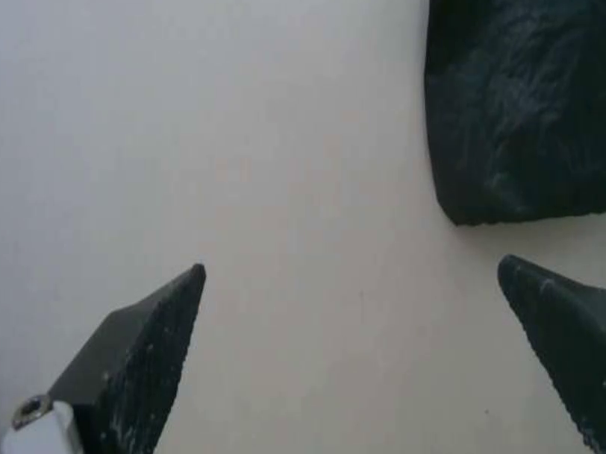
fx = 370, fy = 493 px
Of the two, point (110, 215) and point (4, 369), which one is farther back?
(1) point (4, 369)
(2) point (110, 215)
1
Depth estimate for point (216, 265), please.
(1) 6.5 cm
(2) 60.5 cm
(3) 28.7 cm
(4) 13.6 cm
2
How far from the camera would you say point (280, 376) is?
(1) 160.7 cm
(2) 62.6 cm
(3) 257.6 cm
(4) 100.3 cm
2
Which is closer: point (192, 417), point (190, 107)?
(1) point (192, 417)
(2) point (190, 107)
2
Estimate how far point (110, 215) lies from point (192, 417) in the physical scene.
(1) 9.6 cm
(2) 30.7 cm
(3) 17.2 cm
2
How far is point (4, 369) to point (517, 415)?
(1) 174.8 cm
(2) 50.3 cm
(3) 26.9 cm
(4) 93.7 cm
4
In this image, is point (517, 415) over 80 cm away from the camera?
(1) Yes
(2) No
2
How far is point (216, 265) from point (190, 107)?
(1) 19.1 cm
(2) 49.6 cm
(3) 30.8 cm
1
